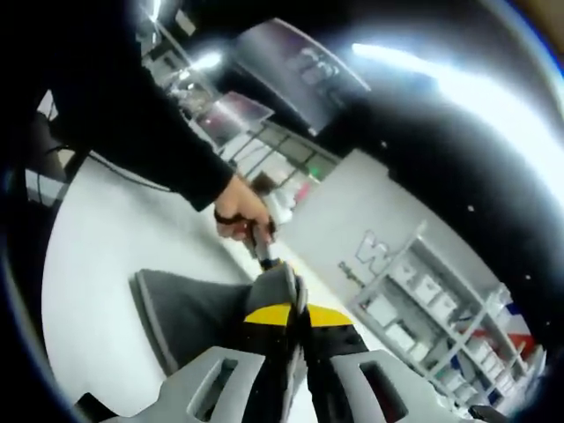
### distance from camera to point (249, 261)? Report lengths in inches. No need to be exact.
19 inches

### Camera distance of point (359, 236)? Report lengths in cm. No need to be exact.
275 centimetres

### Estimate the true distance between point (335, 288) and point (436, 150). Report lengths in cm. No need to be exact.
253 centimetres

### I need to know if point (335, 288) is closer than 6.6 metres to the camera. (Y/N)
Y

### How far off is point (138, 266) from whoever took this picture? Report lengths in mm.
154 millimetres

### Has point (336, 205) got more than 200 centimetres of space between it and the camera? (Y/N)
Y

